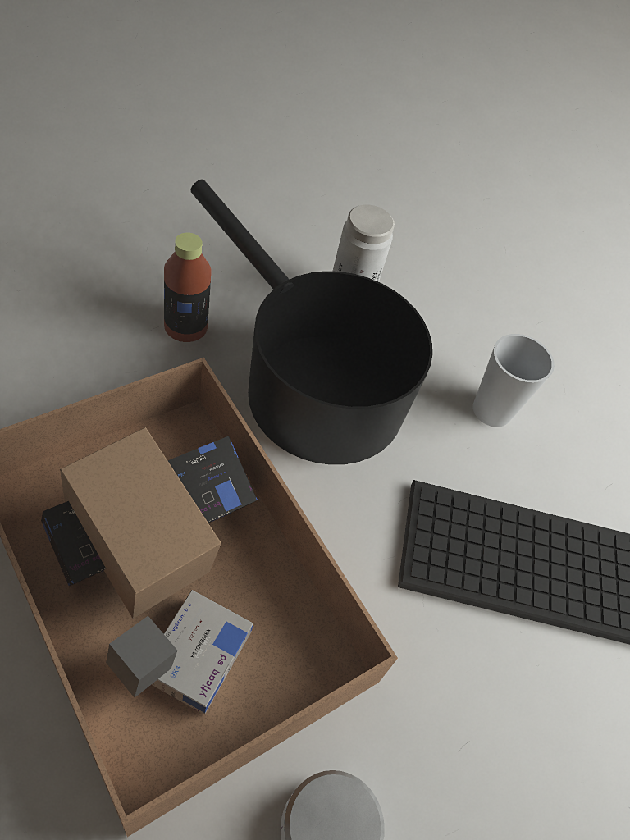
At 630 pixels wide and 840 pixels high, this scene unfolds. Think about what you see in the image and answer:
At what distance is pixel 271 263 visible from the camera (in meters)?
0.87

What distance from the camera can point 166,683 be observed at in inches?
26.56

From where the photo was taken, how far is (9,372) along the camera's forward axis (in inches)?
34.43

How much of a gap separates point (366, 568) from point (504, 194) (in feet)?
2.35

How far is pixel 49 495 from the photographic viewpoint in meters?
0.79

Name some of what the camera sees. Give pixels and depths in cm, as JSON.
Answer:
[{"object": "box", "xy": [139, 520], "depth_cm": 64.5}, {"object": "bottle", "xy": [186, 289], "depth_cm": 86.8}]

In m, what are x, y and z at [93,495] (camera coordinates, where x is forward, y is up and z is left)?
(0.646, -0.064, 0.190)

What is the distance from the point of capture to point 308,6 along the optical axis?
1.47 meters

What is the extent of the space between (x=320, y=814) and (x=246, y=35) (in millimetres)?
1275

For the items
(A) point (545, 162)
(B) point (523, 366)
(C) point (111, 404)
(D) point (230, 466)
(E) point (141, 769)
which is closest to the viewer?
(E) point (141, 769)

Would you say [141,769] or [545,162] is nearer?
[141,769]

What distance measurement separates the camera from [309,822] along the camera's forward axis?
625 mm

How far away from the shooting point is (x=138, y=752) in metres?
0.66

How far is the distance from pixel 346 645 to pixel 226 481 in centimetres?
20.2

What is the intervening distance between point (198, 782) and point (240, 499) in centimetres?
25.6

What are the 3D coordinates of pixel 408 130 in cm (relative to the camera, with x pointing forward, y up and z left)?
(128.3, 49.1, -15.9)

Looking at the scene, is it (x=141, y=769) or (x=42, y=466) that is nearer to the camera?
(x=141, y=769)

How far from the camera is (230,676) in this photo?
71.4 centimetres
